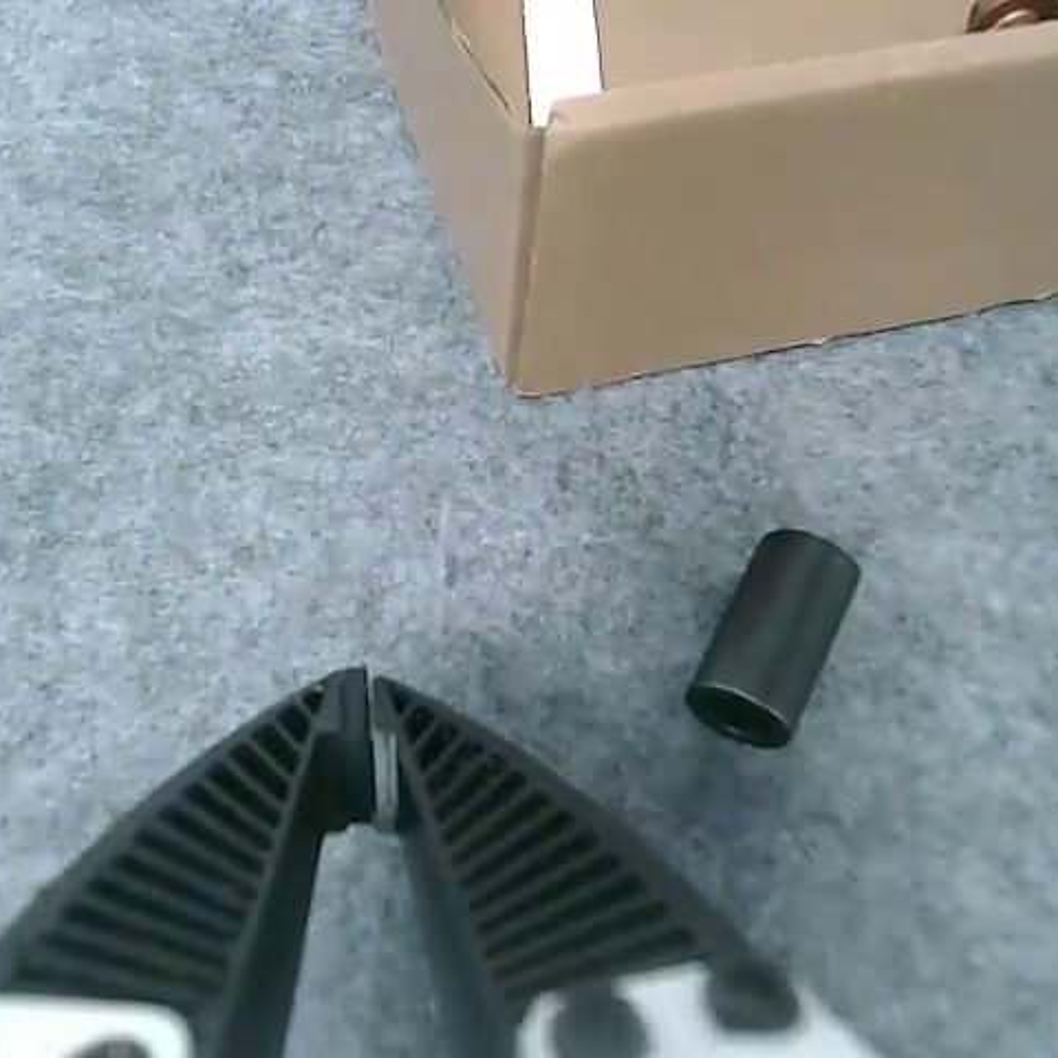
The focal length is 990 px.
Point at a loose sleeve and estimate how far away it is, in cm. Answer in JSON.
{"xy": [772, 642], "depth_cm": 16.2}
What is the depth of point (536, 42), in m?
0.25
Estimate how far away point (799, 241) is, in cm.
18.0
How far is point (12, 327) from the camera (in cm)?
21.1
